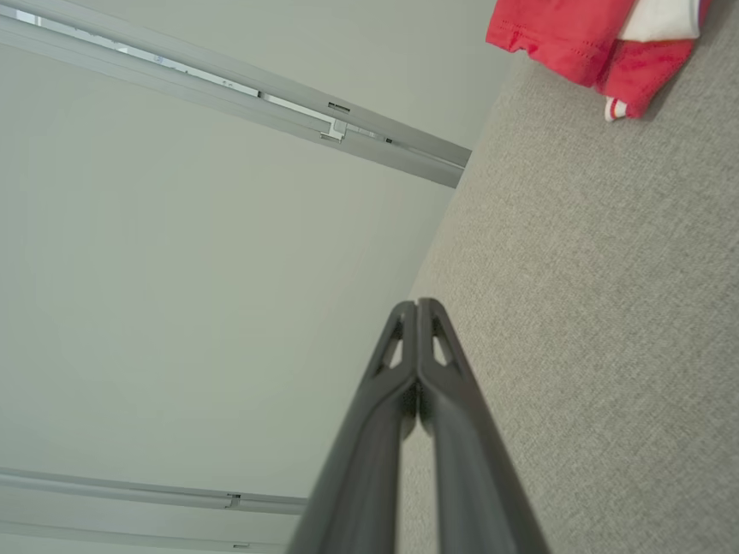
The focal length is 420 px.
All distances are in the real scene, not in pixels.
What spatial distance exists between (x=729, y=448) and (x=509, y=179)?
0.710 ft

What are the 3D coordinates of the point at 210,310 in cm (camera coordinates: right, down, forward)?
(-30.8, 6.5, 85.1)

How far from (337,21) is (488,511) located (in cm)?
70.2

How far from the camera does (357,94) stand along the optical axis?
675mm

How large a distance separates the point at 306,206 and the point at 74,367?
597 mm

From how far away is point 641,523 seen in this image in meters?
0.145

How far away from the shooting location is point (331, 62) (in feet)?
2.138

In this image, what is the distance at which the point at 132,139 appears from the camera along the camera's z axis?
684 millimetres

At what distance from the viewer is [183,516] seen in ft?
3.613

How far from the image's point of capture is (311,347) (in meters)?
0.913

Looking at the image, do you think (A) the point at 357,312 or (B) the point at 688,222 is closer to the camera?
(B) the point at 688,222

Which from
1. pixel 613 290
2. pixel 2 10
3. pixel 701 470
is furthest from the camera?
pixel 2 10

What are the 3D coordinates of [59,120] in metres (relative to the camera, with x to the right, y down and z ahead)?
(-0.467, -0.237, 0.662)

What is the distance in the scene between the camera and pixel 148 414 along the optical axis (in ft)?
3.201

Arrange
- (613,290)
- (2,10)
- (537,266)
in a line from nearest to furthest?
(613,290) < (537,266) < (2,10)

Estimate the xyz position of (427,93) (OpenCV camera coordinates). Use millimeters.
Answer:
(95, -296, 676)

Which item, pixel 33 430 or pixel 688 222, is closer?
pixel 688 222

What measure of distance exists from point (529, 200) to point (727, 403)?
164 millimetres

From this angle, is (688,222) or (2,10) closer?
(688,222)

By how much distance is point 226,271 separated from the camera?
812 millimetres

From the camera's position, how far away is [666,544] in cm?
13.5

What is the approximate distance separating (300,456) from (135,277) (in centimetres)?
59.1
